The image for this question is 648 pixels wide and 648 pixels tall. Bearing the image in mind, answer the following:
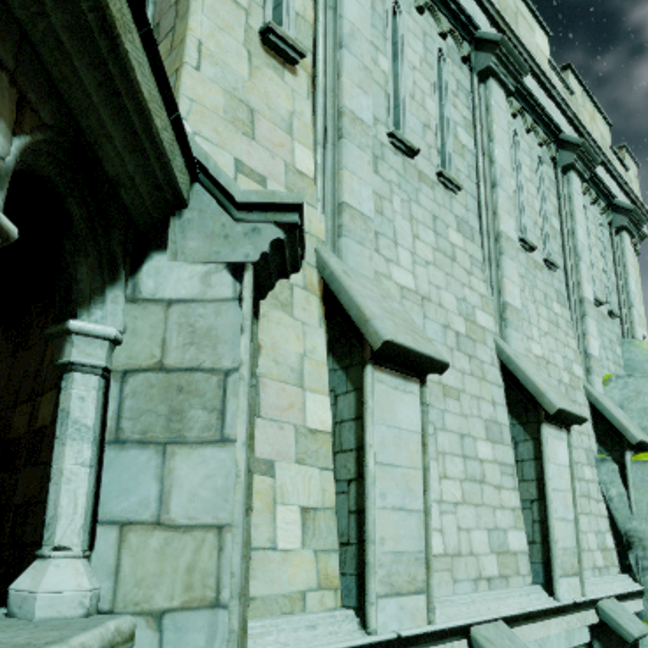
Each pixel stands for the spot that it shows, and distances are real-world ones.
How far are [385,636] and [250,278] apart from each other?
283 centimetres

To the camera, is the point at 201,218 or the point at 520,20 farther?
the point at 520,20

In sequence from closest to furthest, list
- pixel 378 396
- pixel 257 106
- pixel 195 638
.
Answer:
pixel 195 638 < pixel 378 396 < pixel 257 106

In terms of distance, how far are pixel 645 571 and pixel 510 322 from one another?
458 centimetres

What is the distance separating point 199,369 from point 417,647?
293 centimetres

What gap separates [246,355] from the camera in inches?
129

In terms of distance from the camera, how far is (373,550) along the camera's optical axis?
415 centimetres

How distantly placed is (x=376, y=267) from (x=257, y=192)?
2.79m

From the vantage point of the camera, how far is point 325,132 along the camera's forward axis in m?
6.09

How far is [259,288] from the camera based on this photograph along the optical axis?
12.5 ft

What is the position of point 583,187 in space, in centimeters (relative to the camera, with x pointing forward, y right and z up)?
(1259, 556, 285)

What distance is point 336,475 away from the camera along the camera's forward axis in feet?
15.2

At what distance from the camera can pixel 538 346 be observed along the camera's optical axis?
28.9ft

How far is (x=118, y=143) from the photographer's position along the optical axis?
2.84 meters

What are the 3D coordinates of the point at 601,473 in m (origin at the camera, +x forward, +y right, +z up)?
(9.10, 4.60, -2.50)

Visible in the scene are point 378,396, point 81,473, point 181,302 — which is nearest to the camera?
point 81,473

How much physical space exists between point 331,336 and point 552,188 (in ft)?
26.1

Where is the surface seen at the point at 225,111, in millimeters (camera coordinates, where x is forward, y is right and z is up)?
(5192, -859, 1808)

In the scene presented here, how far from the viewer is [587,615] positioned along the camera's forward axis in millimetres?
6679

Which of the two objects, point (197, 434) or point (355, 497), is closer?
point (197, 434)

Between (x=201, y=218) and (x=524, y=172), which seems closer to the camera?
(x=201, y=218)

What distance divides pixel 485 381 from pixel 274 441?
3764 mm

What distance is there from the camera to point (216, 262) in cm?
346
